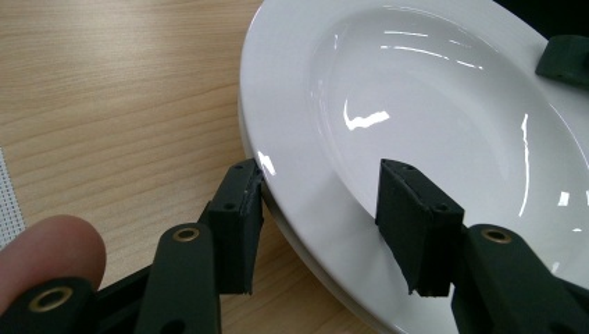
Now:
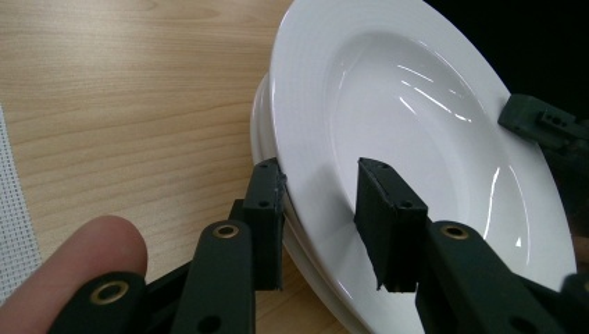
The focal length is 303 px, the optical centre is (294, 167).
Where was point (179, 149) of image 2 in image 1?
[174, 136]
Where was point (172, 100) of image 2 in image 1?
[165, 87]
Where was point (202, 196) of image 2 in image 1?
[199, 182]
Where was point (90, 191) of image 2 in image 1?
[83, 185]
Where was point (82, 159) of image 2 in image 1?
[73, 154]
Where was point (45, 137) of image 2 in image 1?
[35, 135]
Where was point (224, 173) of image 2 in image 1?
[222, 156]
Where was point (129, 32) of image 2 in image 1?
[118, 24]
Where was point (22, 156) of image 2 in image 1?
[13, 156]
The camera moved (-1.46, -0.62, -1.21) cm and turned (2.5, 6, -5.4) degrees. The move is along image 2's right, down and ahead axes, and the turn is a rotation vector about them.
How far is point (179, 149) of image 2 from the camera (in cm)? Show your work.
In image 1: (174, 136)
Lens distortion: small
Corrected for the turn = (174, 136) rotated by (-2.5, -6, 5.4) degrees = (139, 135)
Parallax in x = 139 - 179 = -40 px
Pixels from centre = 139 - 294 = -155 px
Depth = (focal length · move right - pixels from centre · move ahead) / parallax = (303 · (-1.46) - (-155) · (-1.21)) / (-40) = (-442.38 - 187.55) / (-40) = -629.93 / (-40) = 15.7 cm
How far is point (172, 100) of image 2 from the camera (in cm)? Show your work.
In image 1: (165, 87)
Lens distortion: small
Corrected for the turn = (165, 87) rotated by (-2.5, -6, 5.4) degrees = (135, 84)
Parallax in x = 135 - 172 = -37 px
Pixels from centre = 135 - 294 = -159 px
Depth = (focal length · move right - pixels from centre · move ahead) / parallax = (303 · (-1.46) - (-159) · (-1.21)) / (-37) = (-442.38 - 192.39) / (-37) = -634.77 / (-37) = 17.2 cm
